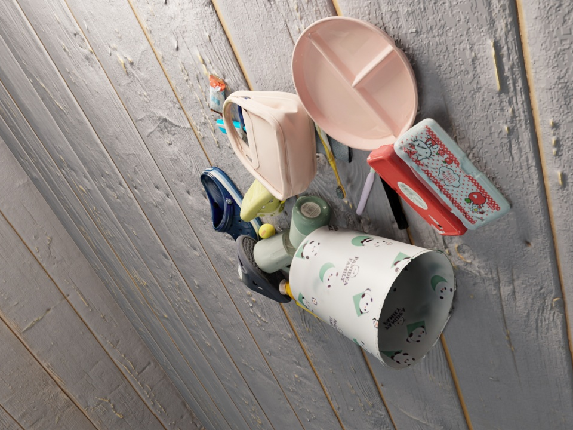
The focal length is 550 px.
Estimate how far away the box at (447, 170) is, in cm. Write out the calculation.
Edges: (401, 134), (484, 225)
Real size across the view ≈ 19.5 cm
Size in the image = √((484 - 401)² + (225 - 134)²) = 123 px
Depth = focal length · real size / size in the image = 550 · 19.5 / 123 = 87.2 cm
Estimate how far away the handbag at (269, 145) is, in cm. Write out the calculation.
Edges: (280, 91), (280, 200)
Real size across the view ≈ 21.2 cm
Size in the image = 200 - 91 = 109 px
Depth = focal length · real size / size in the image = 550 · 21.2 / 109 = 107.0 cm
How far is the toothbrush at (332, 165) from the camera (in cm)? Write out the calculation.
Edges: (318, 126), (343, 199)
Real size across the view ≈ 14.3 cm
Size in the image = √((343 - 318)² + (199 - 126)²) = 77 px
Depth = focal length · real size / size in the image = 550 · 14.3 / 77 = 102.1 cm
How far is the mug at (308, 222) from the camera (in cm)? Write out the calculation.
Edges: (297, 198), (297, 247)
Real size across the view ≈ 10.5 cm
Size in the image = 247 - 198 = 49 px
Depth = focal length · real size / size in the image = 550 · 10.5 / 49 = 117.9 cm
